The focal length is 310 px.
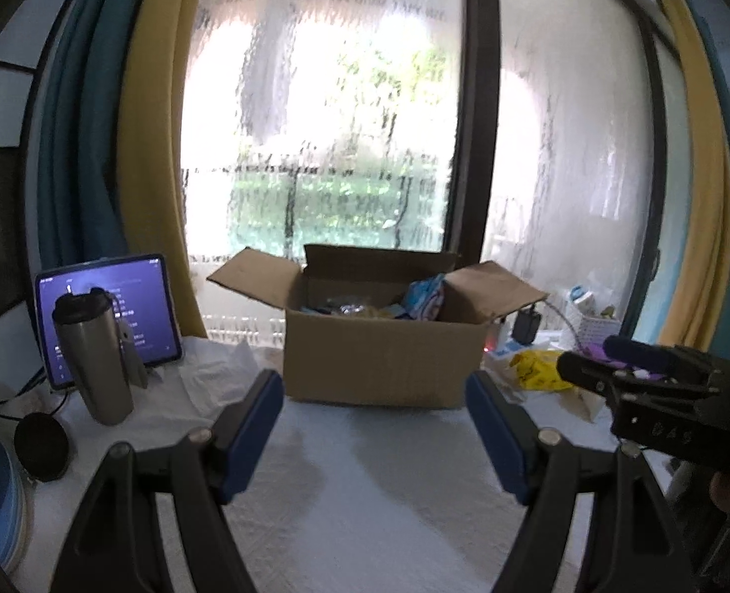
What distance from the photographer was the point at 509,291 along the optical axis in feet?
1.50

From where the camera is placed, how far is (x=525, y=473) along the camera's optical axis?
6.5 centimetres

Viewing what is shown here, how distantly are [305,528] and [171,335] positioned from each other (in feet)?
1.14

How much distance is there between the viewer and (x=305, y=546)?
19.9 centimetres

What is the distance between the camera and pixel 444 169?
0.59 m

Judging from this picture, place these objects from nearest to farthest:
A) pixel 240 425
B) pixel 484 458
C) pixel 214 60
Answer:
pixel 240 425 < pixel 484 458 < pixel 214 60

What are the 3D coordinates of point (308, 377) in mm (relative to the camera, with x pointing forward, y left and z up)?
(363, 69, -99)

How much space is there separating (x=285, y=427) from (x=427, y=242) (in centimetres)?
47.3

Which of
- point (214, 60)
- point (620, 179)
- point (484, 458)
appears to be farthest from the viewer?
point (620, 179)

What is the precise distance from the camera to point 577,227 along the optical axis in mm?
662

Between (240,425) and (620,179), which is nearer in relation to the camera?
(240,425)

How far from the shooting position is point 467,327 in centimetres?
38.3

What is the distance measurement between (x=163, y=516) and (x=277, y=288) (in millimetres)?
332

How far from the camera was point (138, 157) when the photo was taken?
33.2cm

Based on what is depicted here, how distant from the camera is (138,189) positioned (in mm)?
357

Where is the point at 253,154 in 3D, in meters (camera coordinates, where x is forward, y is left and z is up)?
(0.524, 0.219, 0.278)

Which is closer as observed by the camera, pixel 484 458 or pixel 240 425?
pixel 240 425

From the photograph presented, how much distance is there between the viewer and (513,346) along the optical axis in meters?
0.55

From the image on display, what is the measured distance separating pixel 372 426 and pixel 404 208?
0.43 m

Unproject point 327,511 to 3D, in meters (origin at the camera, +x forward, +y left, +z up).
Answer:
(0.241, 0.038, -0.208)

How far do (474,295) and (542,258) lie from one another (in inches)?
13.33

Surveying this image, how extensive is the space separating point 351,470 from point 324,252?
342 mm

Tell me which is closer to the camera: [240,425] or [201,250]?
[240,425]
